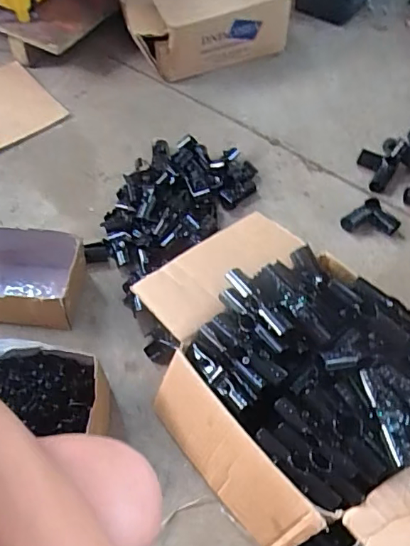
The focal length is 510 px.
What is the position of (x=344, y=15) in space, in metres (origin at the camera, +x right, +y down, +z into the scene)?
(0.367, -0.667, 1.521)

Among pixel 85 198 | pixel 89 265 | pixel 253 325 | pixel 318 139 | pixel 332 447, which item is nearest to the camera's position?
pixel 332 447

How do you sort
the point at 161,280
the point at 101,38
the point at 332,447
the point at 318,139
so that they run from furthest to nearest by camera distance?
the point at 101,38, the point at 318,139, the point at 161,280, the point at 332,447

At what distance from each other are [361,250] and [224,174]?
30.7 cm

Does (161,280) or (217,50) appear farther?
(217,50)

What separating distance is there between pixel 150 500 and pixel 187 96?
1101mm

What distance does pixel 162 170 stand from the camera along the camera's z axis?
3.538ft

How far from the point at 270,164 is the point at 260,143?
0.214 feet

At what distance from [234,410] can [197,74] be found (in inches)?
36.60

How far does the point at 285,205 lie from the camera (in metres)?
1.08

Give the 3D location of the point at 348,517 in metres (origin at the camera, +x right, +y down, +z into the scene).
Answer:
(0.175, 0.296, 0.585)

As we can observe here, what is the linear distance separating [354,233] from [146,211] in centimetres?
40.2

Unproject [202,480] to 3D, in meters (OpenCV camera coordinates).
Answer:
(-0.003, 0.310, 0.720)

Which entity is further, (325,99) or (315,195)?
(325,99)

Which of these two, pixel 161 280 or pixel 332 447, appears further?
pixel 161 280

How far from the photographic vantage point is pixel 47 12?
1344 mm

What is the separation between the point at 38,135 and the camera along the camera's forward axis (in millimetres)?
1217

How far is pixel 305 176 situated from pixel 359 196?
0.386 feet

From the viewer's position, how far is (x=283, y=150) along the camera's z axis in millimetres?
1165

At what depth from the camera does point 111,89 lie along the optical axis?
4.397 ft

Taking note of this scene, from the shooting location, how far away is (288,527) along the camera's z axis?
24.11 inches

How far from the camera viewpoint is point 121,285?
3.078 ft

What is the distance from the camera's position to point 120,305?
91.8cm
